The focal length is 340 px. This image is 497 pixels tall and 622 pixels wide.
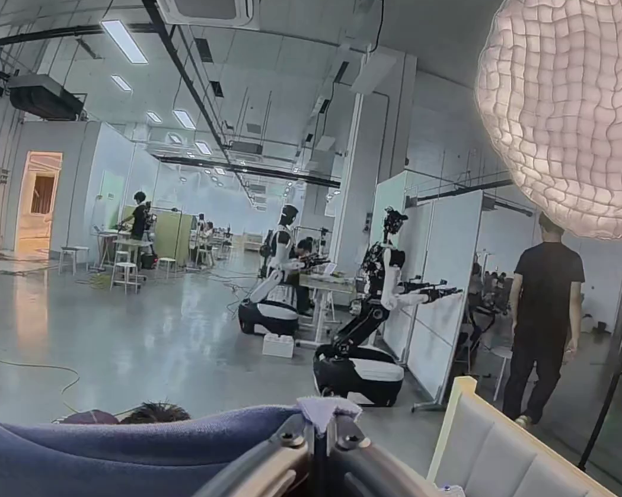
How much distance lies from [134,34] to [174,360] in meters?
4.106

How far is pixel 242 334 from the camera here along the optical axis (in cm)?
374.3

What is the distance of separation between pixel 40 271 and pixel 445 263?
20.255 feet

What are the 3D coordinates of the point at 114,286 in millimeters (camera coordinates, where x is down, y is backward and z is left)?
(560, -4797, 3145)

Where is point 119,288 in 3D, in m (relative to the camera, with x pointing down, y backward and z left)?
(0.586, -4.712, 2.999)

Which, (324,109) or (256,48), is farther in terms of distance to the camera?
(324,109)

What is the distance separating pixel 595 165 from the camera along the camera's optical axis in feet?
2.281

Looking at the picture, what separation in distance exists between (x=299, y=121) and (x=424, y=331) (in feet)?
19.961

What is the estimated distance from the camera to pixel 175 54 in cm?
414.4

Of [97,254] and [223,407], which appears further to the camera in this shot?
[97,254]

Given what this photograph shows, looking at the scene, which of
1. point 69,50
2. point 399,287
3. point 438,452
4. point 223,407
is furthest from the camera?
point 69,50

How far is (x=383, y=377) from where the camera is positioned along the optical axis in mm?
2367

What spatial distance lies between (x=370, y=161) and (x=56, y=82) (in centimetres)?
617.2

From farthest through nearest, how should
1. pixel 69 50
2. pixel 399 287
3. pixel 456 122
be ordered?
pixel 456 122 → pixel 69 50 → pixel 399 287

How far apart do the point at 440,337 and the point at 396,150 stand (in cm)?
412.4

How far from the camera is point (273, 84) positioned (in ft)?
22.622

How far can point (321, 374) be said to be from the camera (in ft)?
7.980

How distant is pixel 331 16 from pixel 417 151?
3.320 meters

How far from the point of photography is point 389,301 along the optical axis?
237.3 cm

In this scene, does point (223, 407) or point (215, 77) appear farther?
point (215, 77)

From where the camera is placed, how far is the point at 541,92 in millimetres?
770

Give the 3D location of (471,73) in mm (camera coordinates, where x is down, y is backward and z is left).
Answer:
(-3448, -5516, -3044)

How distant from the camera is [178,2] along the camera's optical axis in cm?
249.0
